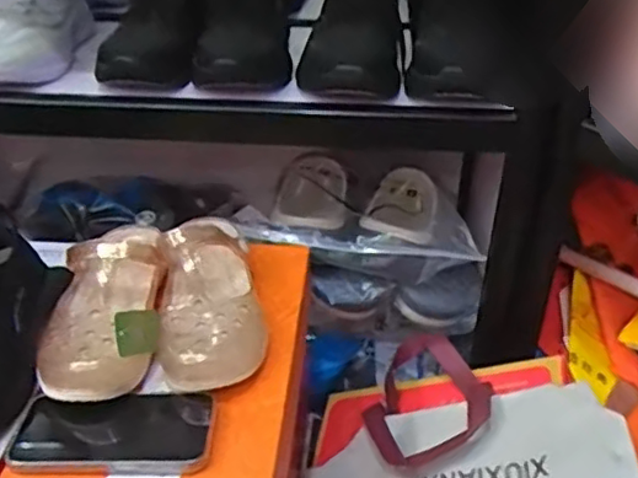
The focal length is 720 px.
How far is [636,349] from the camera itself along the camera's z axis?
807 millimetres

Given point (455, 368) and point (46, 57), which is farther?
point (455, 368)

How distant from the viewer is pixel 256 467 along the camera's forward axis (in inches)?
20.30

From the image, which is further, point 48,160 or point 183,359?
point 48,160

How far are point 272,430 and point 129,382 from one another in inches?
4.64

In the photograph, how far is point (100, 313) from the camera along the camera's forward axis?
580 mm

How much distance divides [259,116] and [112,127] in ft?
0.466

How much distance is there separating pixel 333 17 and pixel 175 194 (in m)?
0.319

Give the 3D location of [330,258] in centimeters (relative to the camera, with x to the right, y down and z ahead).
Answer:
(1.2, 2.2, 79.2)

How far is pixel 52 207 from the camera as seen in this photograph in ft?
2.795

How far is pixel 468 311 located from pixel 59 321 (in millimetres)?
457

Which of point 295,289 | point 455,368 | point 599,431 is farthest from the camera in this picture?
point 455,368

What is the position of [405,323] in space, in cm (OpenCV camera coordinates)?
(10.5, 10.3, 87.5)

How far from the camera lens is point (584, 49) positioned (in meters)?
0.639

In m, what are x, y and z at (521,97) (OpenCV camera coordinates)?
(0.187, -0.130, 0.662)

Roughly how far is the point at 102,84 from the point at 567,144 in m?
0.444

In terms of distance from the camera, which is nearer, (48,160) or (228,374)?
(228,374)

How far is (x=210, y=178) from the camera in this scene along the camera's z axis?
3.195 ft

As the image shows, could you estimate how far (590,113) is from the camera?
65.5cm

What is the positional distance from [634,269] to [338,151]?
0.395 meters

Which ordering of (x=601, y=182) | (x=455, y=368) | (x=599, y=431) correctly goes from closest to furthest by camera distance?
(x=599, y=431) < (x=455, y=368) < (x=601, y=182)

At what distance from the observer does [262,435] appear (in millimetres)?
541

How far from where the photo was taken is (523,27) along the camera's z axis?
66.3 centimetres
